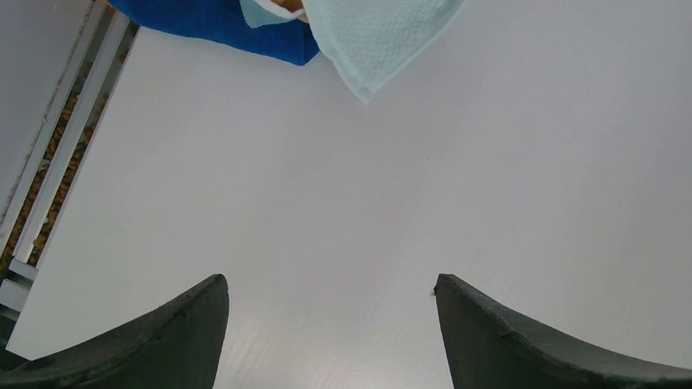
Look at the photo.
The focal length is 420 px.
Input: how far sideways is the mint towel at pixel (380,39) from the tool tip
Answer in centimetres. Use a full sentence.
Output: Relative to the jaws, the side-to-side position of the mint towel at pixel (380,39) is 3.4 cm to the right.
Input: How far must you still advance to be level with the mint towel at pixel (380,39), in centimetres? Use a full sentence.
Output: In the pointing direction, the distance still to close between the jaws and the mint towel at pixel (380,39) is 21.8 cm.
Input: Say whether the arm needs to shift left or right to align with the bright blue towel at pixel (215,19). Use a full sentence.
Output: The bright blue towel at pixel (215,19) is positioned to the gripper's left.
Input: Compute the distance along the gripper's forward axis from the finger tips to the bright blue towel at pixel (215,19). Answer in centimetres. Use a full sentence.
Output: In the pointing direction, the distance still to close between the jaws and the bright blue towel at pixel (215,19) is 21.2 cm.
